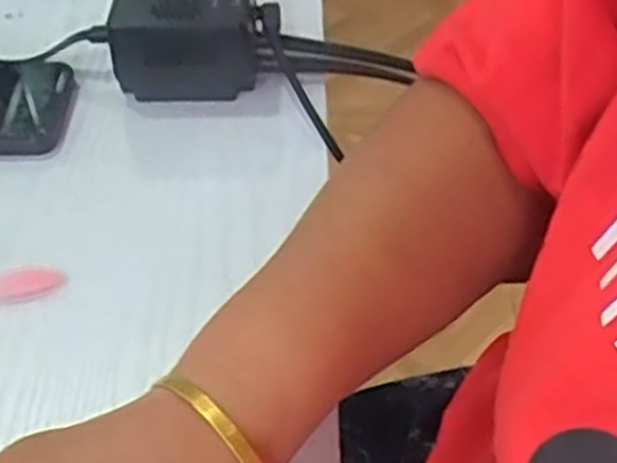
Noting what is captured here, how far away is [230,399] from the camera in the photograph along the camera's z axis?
9.68 inches

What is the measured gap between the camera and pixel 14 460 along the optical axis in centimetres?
22.7

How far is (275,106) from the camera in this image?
0.483 meters

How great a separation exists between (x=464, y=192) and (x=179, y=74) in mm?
208

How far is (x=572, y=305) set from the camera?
269 mm

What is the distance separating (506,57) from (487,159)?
41 mm

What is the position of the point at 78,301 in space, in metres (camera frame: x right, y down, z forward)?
(-0.105, 0.032, 0.376)

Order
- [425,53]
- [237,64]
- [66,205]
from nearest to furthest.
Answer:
[425,53]
[66,205]
[237,64]

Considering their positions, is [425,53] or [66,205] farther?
[66,205]

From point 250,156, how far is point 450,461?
188 millimetres

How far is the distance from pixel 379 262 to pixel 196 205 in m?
0.147

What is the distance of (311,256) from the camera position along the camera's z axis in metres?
0.288

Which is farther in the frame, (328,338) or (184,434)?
(328,338)

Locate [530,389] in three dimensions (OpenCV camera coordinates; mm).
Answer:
(73, 52, 275)

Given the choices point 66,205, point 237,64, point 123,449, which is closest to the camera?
point 123,449

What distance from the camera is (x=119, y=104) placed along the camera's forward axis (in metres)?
0.481

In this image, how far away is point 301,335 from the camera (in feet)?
0.863

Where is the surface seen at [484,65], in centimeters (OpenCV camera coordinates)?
(6.6, -6.2, 32.1)

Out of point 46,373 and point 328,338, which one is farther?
point 46,373

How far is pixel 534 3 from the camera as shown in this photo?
0.299 m

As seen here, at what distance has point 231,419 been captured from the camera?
24.2 centimetres

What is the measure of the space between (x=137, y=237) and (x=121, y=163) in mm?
60

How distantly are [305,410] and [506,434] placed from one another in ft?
0.237
